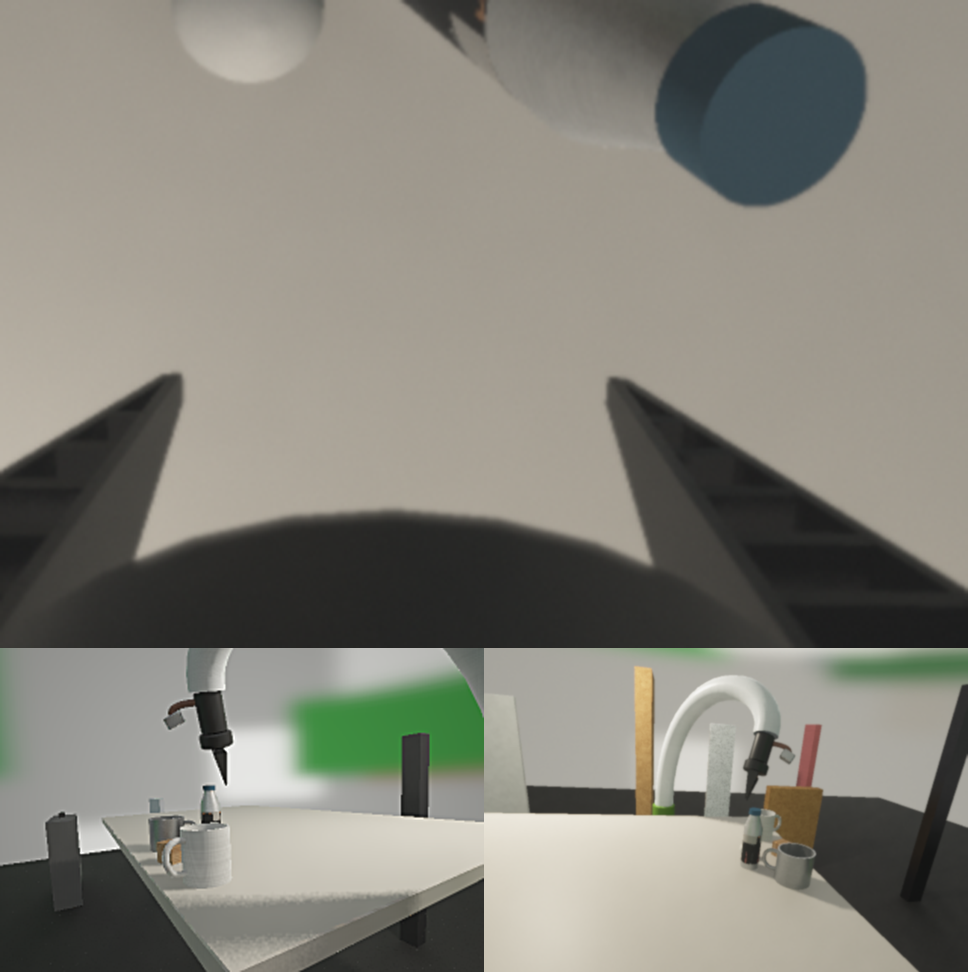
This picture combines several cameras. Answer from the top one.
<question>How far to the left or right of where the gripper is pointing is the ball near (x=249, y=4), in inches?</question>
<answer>1.4 in left</answer>
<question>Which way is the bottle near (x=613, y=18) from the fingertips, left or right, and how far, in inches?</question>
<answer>1.5 in right</answer>
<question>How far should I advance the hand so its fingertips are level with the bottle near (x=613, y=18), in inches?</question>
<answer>1.7 in</answer>
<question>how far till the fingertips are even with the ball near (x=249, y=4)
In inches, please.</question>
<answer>4.5 in</answer>
